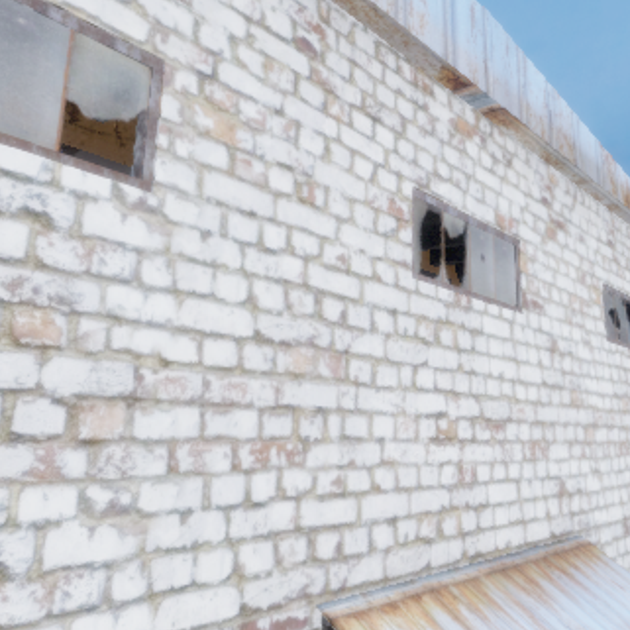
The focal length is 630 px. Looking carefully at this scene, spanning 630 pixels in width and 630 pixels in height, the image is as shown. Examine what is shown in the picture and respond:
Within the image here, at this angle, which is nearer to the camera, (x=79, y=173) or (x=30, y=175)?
(x=30, y=175)

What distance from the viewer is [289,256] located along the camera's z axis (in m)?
5.45

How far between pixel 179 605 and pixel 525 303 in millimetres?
6654

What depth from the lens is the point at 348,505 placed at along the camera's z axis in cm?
589

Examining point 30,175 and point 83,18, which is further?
point 83,18

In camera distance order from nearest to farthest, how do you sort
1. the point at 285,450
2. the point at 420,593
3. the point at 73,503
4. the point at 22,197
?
the point at 22,197
the point at 73,503
the point at 285,450
the point at 420,593

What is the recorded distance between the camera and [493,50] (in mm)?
8508

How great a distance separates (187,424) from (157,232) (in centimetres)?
138

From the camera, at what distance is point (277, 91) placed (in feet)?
17.9

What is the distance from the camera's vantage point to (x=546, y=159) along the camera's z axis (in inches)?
411

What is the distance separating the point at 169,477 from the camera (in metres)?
4.33

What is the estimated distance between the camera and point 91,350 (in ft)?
12.7

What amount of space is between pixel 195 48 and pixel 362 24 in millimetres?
2602

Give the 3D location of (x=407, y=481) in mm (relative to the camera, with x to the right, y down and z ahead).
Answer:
(852, 1609, 6669)

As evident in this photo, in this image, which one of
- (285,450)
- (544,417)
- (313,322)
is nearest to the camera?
(285,450)

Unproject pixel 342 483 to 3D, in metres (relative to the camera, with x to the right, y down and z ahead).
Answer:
(0.19, 1.45, 5.84)

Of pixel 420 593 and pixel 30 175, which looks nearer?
pixel 30 175

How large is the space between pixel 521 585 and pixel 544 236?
5026mm

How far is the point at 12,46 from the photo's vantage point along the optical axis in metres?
7.27

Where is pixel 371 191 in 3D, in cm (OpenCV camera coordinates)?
(55, -130, 653)

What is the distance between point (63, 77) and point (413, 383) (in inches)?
251

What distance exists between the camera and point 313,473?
5.53m

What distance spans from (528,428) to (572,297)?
285 centimetres
